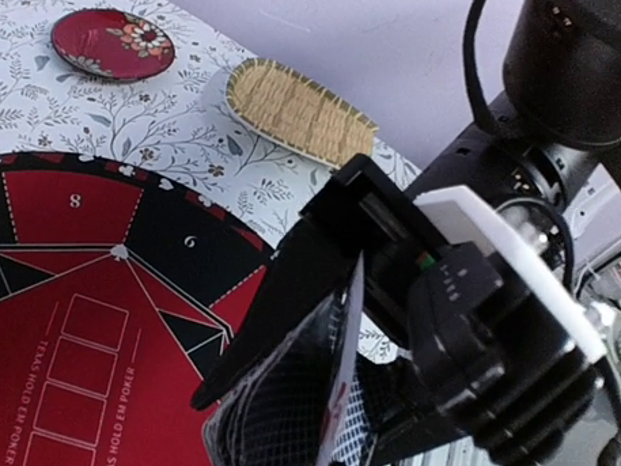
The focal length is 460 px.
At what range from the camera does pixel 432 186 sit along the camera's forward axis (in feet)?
0.558

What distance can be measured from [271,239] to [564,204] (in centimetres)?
32.3

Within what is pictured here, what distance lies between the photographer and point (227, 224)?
44.0 centimetres

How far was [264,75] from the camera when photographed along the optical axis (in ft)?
1.935

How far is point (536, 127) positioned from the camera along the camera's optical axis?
15.1 centimetres

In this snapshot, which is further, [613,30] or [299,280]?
[299,280]

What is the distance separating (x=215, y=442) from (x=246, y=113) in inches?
18.73

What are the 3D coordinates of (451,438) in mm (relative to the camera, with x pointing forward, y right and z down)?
(143, 48, 70)

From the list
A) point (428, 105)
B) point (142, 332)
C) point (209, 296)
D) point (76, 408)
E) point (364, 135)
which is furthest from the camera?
point (428, 105)

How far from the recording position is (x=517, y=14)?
1.850 ft

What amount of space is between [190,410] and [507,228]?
29.3 centimetres

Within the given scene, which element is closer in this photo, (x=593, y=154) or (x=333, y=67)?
(x=593, y=154)

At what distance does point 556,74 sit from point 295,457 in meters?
0.134

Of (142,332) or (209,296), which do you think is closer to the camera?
(142,332)

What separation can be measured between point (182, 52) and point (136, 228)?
12.20 inches

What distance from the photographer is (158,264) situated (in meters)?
0.377

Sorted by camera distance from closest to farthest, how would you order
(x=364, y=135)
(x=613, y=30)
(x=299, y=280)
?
(x=613, y=30) < (x=299, y=280) < (x=364, y=135)

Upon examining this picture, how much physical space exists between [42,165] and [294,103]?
0.340 metres

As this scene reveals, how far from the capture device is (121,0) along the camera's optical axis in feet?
1.937

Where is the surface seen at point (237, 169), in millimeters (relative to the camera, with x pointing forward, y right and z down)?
(496, -80, -69)

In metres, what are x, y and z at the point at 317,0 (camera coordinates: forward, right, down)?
(0.646, 0.010, -0.354)

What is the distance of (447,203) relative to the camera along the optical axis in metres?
0.123

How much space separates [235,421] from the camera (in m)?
0.104
